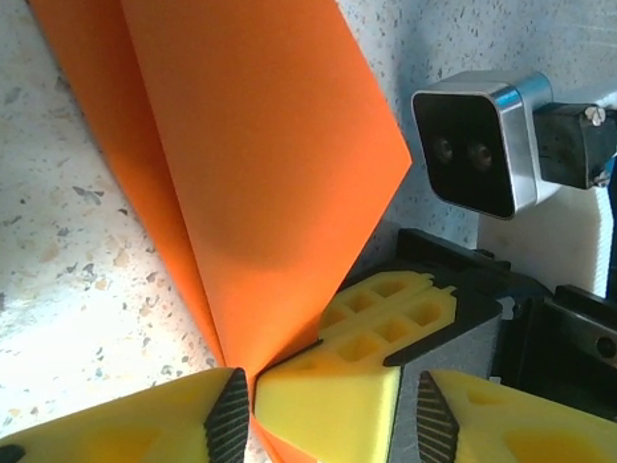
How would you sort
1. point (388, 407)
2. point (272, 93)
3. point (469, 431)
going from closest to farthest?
point (469, 431) < point (272, 93) < point (388, 407)

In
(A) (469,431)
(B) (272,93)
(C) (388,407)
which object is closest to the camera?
(A) (469,431)

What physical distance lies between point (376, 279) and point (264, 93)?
90 mm

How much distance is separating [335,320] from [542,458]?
0.304 ft

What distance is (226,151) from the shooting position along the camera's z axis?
10.8 centimetres

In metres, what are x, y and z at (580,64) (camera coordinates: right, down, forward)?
(0.196, -0.120, 0.358)

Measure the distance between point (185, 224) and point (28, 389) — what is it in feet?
0.153

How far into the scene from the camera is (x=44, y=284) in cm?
10.7

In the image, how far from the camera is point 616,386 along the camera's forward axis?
0.144 meters

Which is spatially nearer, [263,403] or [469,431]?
[469,431]

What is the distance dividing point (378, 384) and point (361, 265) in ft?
0.242

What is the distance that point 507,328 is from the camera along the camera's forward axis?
0.155 m

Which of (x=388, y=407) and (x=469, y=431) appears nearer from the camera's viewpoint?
(x=469, y=431)

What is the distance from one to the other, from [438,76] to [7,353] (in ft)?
0.574

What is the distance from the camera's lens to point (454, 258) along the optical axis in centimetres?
18.4

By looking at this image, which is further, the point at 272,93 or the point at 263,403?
the point at 263,403

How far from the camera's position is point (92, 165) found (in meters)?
0.107

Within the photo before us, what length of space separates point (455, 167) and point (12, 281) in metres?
0.130

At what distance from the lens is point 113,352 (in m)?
0.124

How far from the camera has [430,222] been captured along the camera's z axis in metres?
0.235

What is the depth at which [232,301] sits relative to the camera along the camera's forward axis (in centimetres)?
12.9

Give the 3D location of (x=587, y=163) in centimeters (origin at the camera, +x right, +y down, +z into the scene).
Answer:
(7.7, -1.9, 13.8)

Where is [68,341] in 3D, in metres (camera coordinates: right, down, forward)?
(-0.052, 0.024, 0.114)
